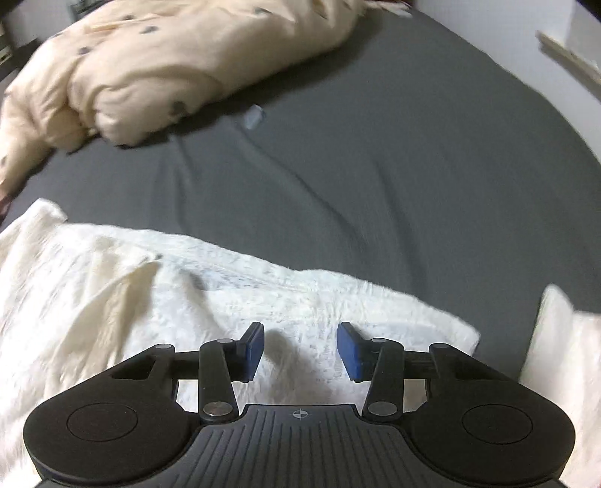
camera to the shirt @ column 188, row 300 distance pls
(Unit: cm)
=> 17.4 centimetres.
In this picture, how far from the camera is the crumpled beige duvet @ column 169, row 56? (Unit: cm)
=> 23.0 centimetres.
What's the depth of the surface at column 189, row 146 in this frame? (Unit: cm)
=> 28.9 centimetres.
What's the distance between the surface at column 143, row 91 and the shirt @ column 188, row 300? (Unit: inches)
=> 9.9 inches.
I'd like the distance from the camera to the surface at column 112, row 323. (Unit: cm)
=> 17.1 centimetres.
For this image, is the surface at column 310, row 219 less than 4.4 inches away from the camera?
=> No.
